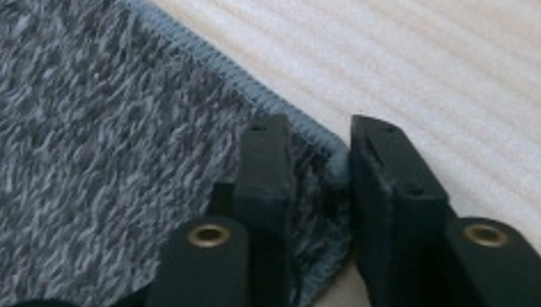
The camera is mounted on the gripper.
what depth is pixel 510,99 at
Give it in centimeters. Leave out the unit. 12.0
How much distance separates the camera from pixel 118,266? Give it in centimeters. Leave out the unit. 9.5
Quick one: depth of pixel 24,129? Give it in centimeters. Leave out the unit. 12.3
